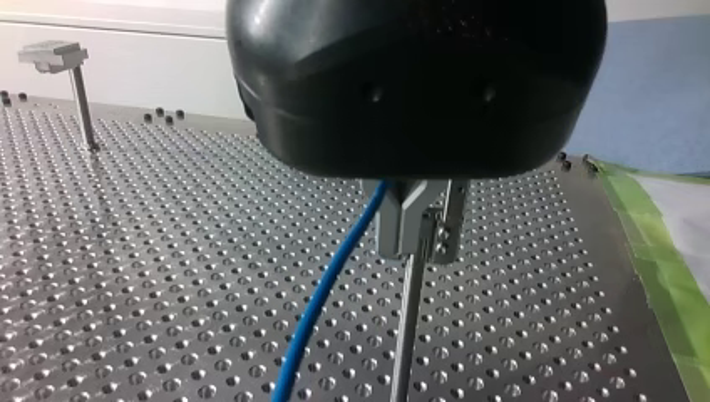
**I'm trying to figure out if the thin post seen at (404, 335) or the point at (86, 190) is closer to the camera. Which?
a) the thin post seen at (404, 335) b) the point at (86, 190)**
a)

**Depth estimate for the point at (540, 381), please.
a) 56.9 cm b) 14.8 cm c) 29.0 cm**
c)

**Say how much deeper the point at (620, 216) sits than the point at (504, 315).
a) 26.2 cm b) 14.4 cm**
b)

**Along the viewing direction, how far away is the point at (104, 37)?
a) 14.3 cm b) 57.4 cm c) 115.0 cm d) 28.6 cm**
c)

